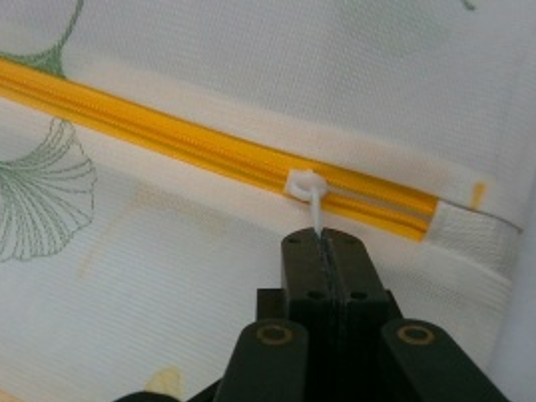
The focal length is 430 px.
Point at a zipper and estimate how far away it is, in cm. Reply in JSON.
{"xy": [369, 200], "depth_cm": 11.5}
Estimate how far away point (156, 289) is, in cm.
14.0
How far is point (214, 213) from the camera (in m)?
0.130
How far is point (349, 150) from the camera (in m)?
0.118
